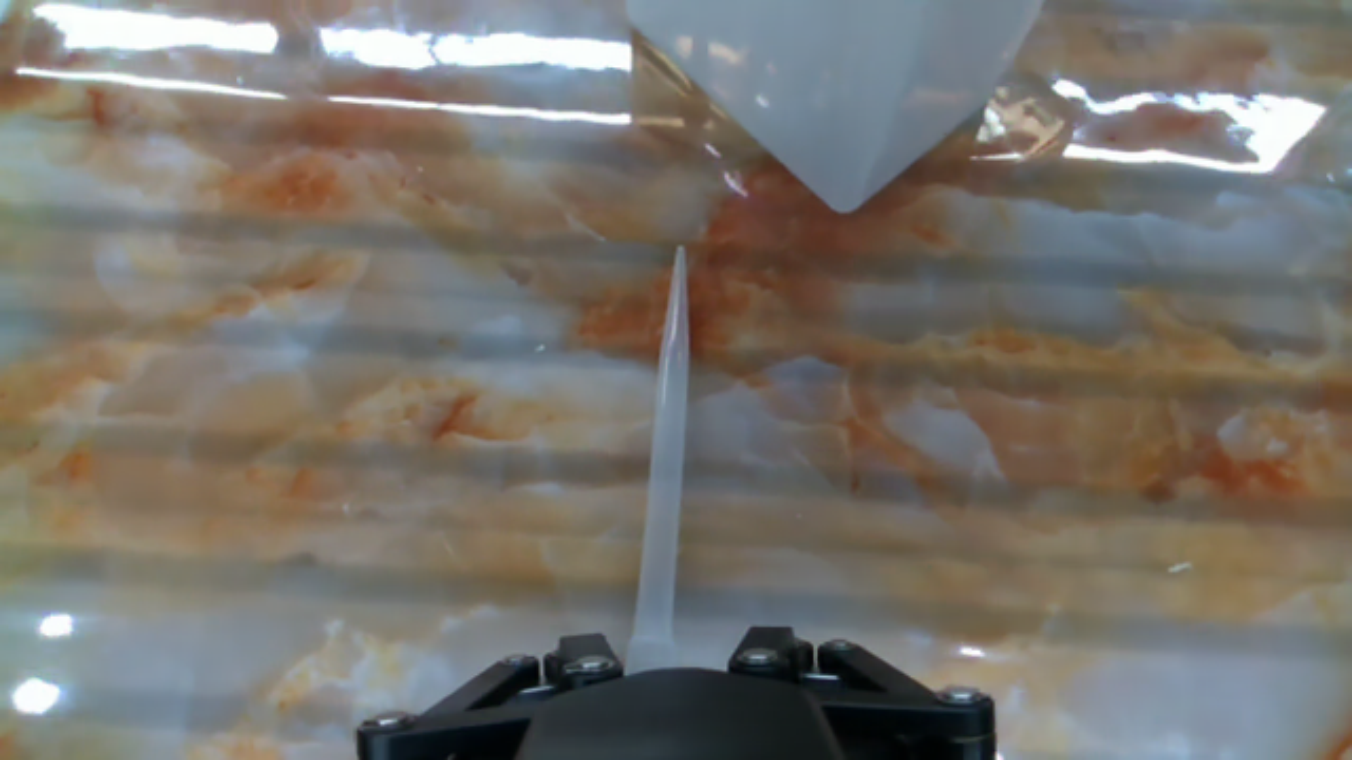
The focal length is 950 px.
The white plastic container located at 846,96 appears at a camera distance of 0.285 m.
